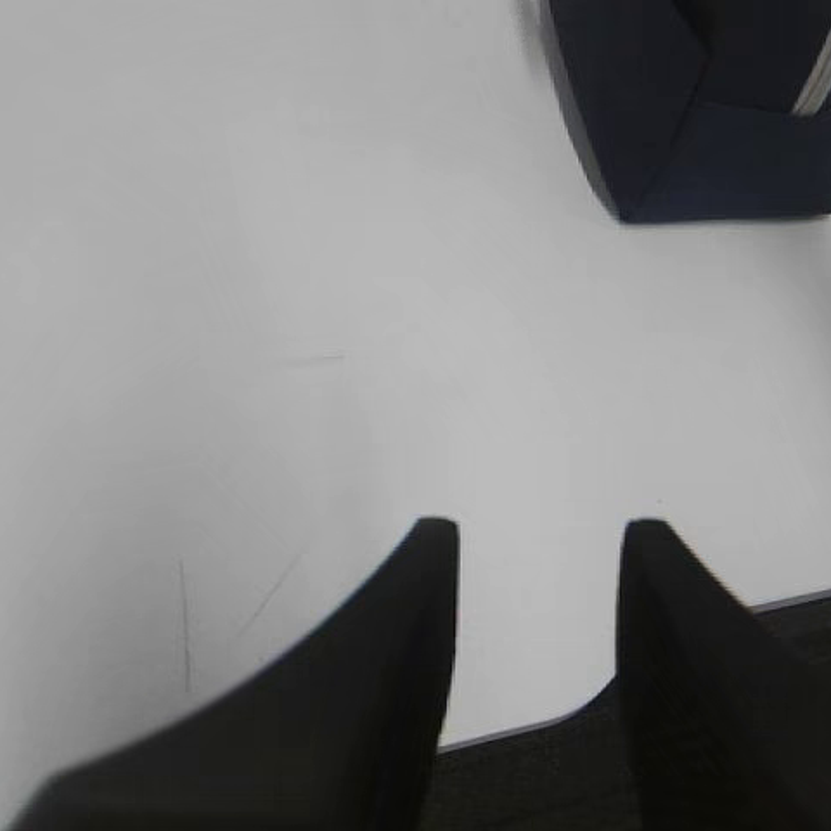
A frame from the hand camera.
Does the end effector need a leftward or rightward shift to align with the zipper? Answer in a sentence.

The answer is right.

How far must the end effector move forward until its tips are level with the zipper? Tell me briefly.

Still 12 inches.

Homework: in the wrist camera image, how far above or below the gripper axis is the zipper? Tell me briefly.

3 inches up in the wrist view.

